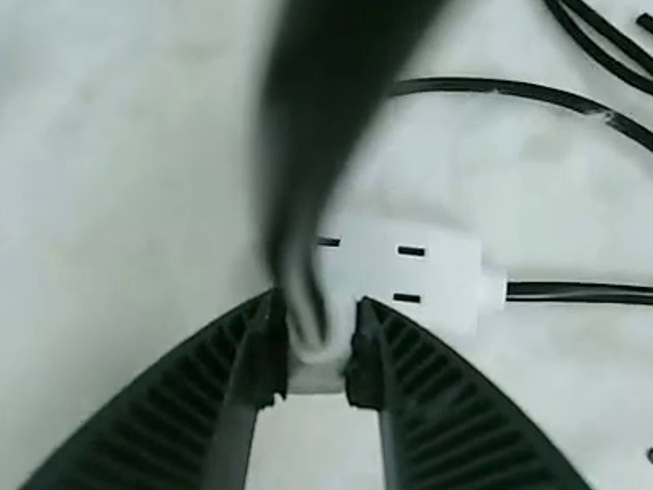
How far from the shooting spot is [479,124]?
218 mm

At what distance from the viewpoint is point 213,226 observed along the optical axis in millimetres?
221

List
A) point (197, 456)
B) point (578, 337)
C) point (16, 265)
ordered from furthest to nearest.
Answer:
point (16, 265) > point (578, 337) > point (197, 456)

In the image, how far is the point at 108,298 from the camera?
0.22 metres

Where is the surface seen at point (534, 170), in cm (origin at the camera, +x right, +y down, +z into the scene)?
(6.1, -2.2, 21.2)

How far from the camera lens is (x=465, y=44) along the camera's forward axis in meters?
0.23

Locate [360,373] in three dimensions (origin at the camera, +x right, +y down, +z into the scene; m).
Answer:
(0.006, 0.022, 0.127)

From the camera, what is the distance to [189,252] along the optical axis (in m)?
0.22

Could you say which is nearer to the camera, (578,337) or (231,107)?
(578,337)

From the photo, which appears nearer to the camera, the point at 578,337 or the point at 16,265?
the point at 578,337

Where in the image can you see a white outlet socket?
[405,269]

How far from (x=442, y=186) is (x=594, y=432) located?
0.08 metres

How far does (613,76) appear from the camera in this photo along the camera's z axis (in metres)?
0.22

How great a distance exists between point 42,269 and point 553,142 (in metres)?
0.16

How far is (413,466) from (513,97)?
5.98 inches

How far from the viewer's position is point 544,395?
0.20 metres

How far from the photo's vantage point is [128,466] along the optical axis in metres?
0.09
